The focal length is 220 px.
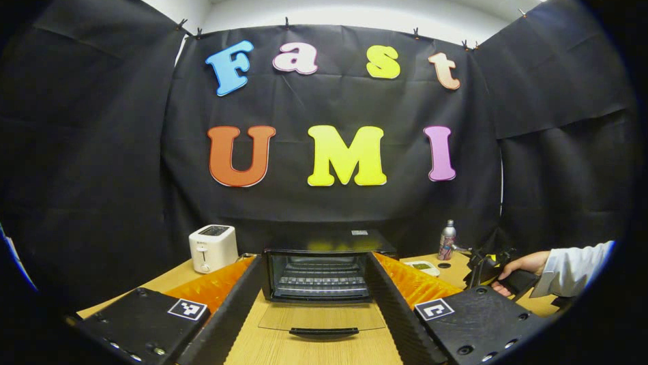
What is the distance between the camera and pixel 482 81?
0.94m

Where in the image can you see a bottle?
[447,241]

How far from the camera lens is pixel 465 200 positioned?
934 millimetres

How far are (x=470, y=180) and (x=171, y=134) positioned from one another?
1.49 metres

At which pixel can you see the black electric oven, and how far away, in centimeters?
(318, 275), 60.1 centimeters

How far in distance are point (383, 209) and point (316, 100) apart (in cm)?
63.4

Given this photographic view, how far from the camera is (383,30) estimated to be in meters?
0.98

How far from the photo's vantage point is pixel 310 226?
89.3cm

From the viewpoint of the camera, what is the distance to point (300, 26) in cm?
93.5

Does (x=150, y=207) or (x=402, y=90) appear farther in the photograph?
(x=402, y=90)

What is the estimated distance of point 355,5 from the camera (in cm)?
112.0

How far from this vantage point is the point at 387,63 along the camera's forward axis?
0.97 m

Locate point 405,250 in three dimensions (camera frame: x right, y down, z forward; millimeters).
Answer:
(375, 364, 918)

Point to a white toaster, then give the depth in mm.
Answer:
(213,248), 583 mm

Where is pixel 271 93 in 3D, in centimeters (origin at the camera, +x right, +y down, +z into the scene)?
(-24.5, -46.3, 91.2)

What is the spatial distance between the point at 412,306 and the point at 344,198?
840 mm

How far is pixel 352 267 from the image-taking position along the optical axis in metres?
0.65

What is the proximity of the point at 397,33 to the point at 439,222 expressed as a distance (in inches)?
49.46

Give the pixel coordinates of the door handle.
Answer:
(323, 332)

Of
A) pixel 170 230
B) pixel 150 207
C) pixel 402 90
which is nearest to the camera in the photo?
pixel 150 207
